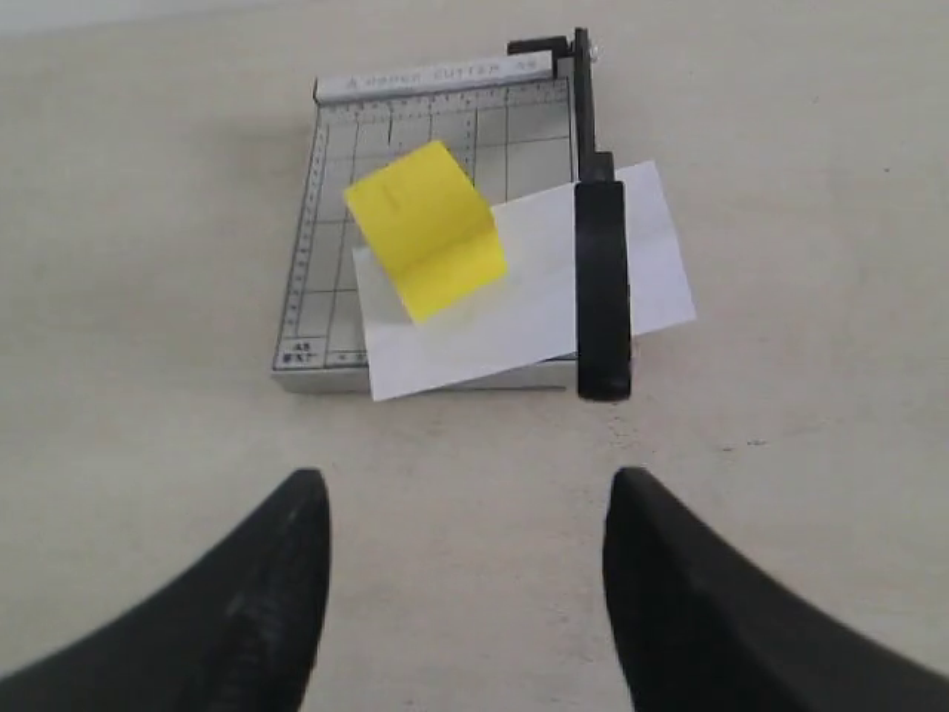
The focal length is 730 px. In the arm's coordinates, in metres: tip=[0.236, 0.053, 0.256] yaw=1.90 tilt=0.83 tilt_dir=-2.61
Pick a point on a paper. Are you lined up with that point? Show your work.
Paper: pixel (426, 223)
Spot straight below the gripper: (580, 629)
Error right in the image ~ -0.059 m
Error up in the image ~ 0.182 m
Image right, in the arm's axes = (cos(yaw), sin(yaw)) = (cos(1.90), sin(1.90)) = (-0.323, 0.946)
Image up, in the arm's axes = (-sin(yaw), cos(yaw)) = (-0.946, -0.323)
Move = error right * image right + error up * image up = -0.059 * (-0.323, 0.946) + 0.182 * (-0.946, -0.323) = (-0.153, -0.115) m
Target = tip + move = (0.236, 0.053) + (-0.153, -0.115) = (0.083, -0.062) m
Distance to move = sqrt((-0.153)**2 + (-0.115)**2) = 0.191 m
Lined up (within 0.02 m)? 0.191 >= 0.02, so no
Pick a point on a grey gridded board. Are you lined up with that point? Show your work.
Grey gridded board: pixel (509, 134)
Spot straight below the gripper: (580, 629)
Error right in the image ~ -0.026 m
Error up in the image ~ 0.287 m
Image right, in the arm's axes = (cos(yaw), sin(yaw)) = (cos(1.90), sin(1.90)) = (-0.323, 0.946)
Image up, in the arm's axes = (-sin(yaw), cos(yaw)) = (-0.946, -0.323)
Move = error right * image right + error up * image up = -0.026 * (-0.323, 0.946) + 0.287 * (-0.946, -0.323) = (-0.263, -0.117) m
Target = tip + move = (0.236, 0.053) + (-0.263, -0.117) = (-0.027, -0.064) m
Distance to move = sqrt((-0.263)**2 + (-0.117)**2) = 0.288 m
Lined up (within 0.02 m)? 0.288 >= 0.02, so no
